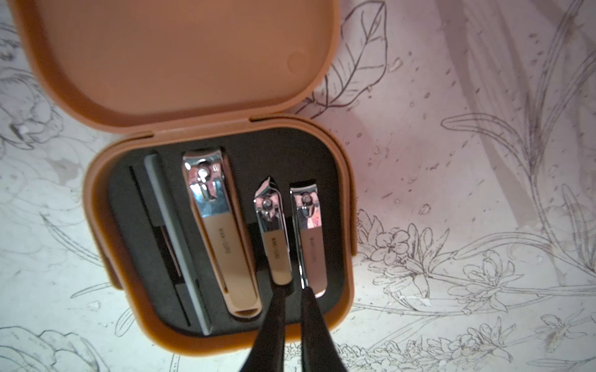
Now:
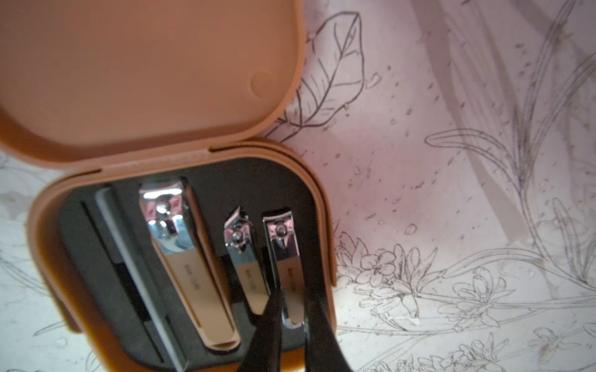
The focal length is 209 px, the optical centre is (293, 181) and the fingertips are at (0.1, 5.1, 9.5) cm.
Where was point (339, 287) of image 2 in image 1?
[355, 264]
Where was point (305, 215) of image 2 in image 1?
[330, 188]
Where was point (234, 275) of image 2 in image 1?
[260, 243]
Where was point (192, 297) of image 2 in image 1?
[222, 261]
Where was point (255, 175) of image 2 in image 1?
[287, 146]
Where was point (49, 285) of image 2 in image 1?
[99, 242]
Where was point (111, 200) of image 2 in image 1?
[157, 166]
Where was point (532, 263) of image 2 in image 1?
[541, 248]
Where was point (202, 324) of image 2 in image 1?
[229, 289]
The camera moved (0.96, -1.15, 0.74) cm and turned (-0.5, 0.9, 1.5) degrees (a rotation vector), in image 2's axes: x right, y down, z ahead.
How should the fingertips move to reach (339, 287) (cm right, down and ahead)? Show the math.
Match in image 1: (355, 264)
Lens distortion: small
With the camera's turn undone = (355, 264) rotated by (0.5, -0.9, -1.5) degrees = (353, 260)
Disparity in y = 260 - 287 = -27 px
Pixels from centre = 260 - 181 = 79 px
Depth = (focal length * move down - pixels from centre * move ahead) / disparity = (209 * (-1.15) - 79 * 0.74) / (-27) = (-240.35 - 58.46) / (-27) = -298.81 / (-27) = 11.1 cm
Right of the camera: about 2.5 cm
Down from the camera: about 5.2 cm
Offset = (right, down, depth) - fingertips = (2.5, 5.2, 11.1) - (0.1, 5.1, 9.5) = (2.4, 0.1, 1.6) cm
Between the fingers? maybe
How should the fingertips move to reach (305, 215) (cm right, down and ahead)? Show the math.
Match in image 1: (330, 188)
Lens distortion: small
With the camera's turn undone = (330, 188) rotated by (0.5, -0.9, -1.5) degrees = (327, 185)
Disparity in y = 185 - 215 = -30 px
Pixels from centre = 185 - 181 = 4 px
Depth = (focal length * move down - pixels from centre * move ahead) / disparity = (209 * (-1.15) - 4 * 0.74) / (-30) = (-240.35 - 2.96) / (-30) = -243.31 / (-30) = 8.1 cm
Right of the camera = (x - centre x) * depth / focal length = (305 - 293) * 8.1 / 209 = 0.5 cm
Down from the camera = (y - centre y) * depth / focal length = (215 - 181) * 8.1 / 209 = 1.3 cm
Offset = (right, down, depth) - fingertips = (0.5, 1.3, 8.1) - (0.1, 5.1, 9.5) = (0.4, -3.8, -1.4) cm
Between the fingers? no
